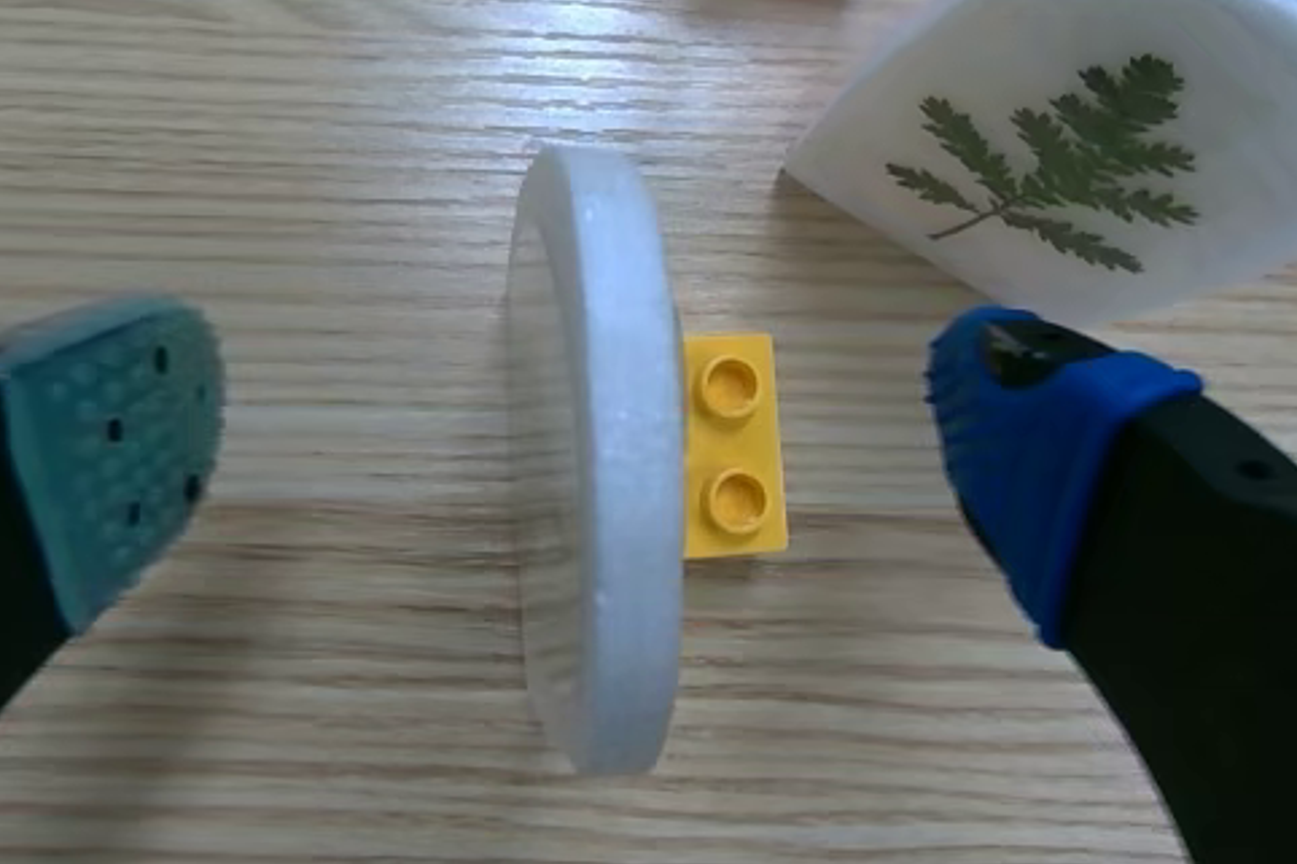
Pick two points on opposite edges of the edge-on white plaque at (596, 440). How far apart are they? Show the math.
Real span ≈ 6.1 cm
Endpoints: (583, 145), (612, 774)
Apparent span = sqrt((612 - 583)^2 + (774 - 145)^2) = 630 px
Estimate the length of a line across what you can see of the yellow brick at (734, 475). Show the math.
Real span ≈ 3.3 cm
Endpoints: (731, 333), (737, 557)
Apparent span = sqrt((737 - 731)^2 + (557 - 333)^2) = 224 px
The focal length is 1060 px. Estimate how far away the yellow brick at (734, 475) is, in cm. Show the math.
Depth = focal length * real span / apparent span = 1060 * 3.3 / 224 = 15.6 cm
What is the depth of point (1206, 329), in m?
0.191
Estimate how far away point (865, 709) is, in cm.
17.2
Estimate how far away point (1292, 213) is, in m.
0.122
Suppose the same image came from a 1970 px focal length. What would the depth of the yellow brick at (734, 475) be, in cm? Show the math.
Depth = focal length * real span / apparent span = 1970 * 3.3 / 224 = 29.0 cm
